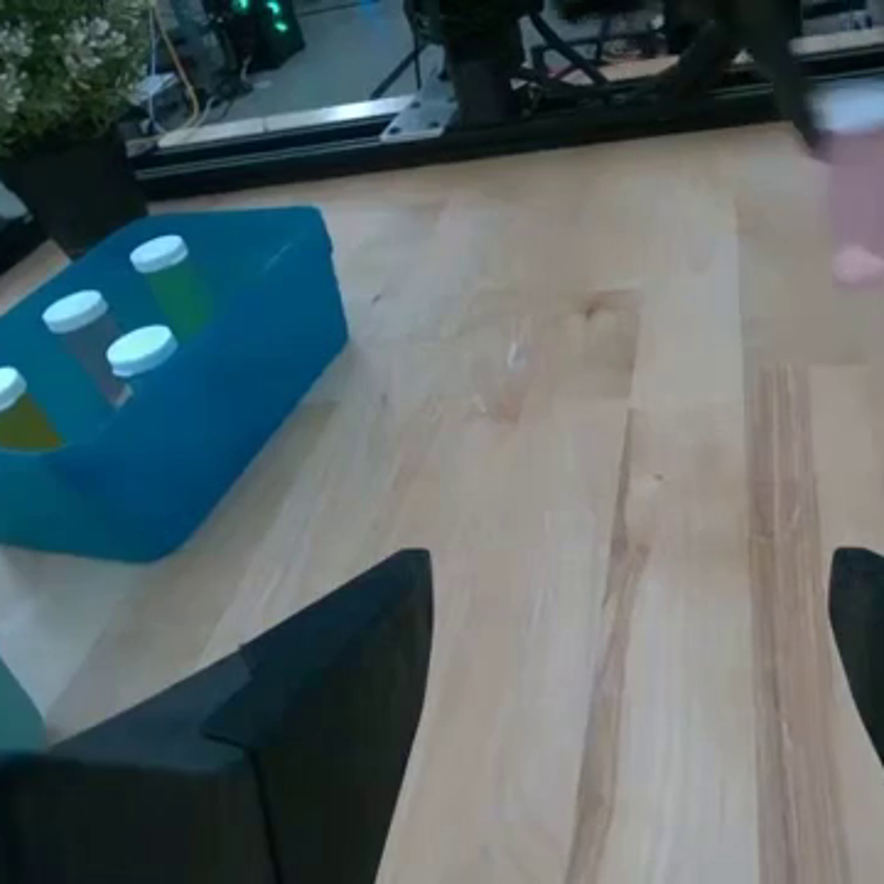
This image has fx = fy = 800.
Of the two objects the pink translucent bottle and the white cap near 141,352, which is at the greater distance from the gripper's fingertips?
the white cap
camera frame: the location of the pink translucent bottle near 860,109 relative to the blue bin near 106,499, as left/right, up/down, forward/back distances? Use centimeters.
25.6cm to the right; 12.2cm up; 4.5cm back
